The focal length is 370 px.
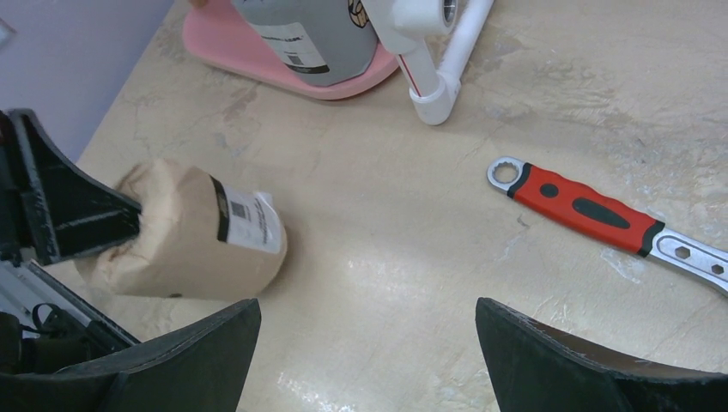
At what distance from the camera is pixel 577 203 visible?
0.948 ft

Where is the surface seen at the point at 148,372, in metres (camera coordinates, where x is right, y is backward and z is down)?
(-0.043, -0.071, 0.031)

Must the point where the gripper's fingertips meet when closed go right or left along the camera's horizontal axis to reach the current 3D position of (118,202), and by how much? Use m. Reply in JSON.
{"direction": "left", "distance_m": 0.178}

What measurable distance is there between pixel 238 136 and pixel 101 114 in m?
0.333

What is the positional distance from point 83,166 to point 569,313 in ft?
2.302

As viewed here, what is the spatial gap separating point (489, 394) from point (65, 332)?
0.499 m

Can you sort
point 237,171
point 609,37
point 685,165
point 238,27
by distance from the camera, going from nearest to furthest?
1. point 685,165
2. point 609,37
3. point 237,171
4. point 238,27

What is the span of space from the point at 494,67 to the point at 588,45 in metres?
0.085

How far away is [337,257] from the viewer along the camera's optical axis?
14.49 inches

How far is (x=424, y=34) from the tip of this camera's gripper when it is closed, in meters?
0.186

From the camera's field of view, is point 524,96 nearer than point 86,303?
Yes

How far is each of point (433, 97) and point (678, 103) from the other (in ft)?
0.651

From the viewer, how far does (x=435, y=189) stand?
1.163 ft

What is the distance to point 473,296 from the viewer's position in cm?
30.9

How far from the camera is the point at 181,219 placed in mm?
261

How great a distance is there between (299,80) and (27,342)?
0.405m

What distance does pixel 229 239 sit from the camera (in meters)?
0.296

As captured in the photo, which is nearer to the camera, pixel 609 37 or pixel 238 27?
pixel 609 37

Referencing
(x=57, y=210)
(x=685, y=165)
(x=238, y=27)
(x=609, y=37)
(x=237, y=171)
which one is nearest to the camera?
(x=57, y=210)

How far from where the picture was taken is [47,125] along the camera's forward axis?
0.574 m

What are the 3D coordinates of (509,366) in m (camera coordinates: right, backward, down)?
(0.042, -0.111, 0.046)

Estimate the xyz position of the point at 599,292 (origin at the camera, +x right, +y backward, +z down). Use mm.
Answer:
(172, -277, 61)

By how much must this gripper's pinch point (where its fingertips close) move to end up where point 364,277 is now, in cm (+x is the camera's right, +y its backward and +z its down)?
(-0.3, -20.5, 2.7)

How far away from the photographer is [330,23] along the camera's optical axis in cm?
33.9

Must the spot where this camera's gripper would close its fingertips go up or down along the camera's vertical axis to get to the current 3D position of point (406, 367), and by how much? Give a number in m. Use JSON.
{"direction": "down", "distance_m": 0.095}

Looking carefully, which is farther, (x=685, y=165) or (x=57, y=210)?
(x=685, y=165)

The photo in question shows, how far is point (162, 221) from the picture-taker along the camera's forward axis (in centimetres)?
25.7
